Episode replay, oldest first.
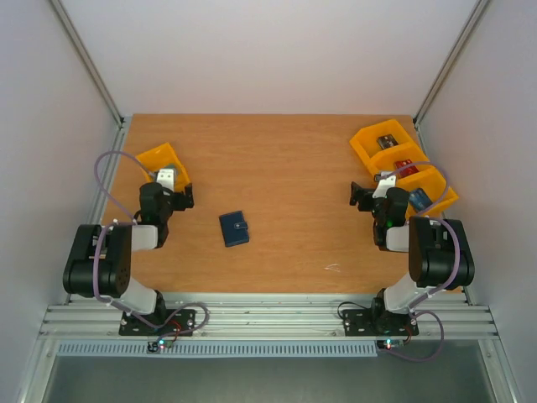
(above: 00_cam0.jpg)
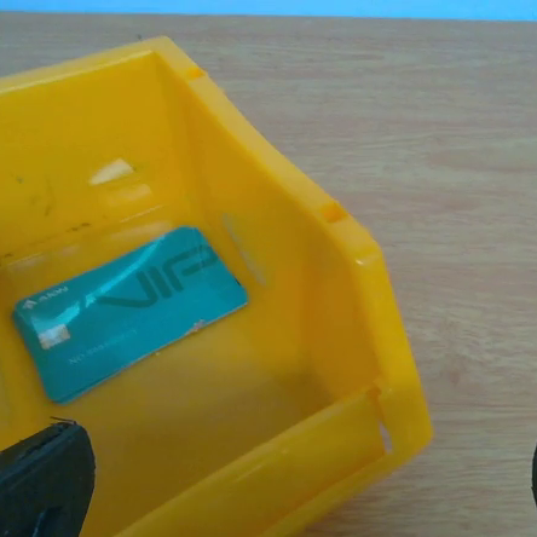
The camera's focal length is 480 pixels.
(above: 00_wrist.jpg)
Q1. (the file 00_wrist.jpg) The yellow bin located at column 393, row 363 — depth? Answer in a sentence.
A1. Its depth is about 132 millimetres.

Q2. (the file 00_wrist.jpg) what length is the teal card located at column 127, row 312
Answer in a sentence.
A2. My estimate is 85 millimetres.

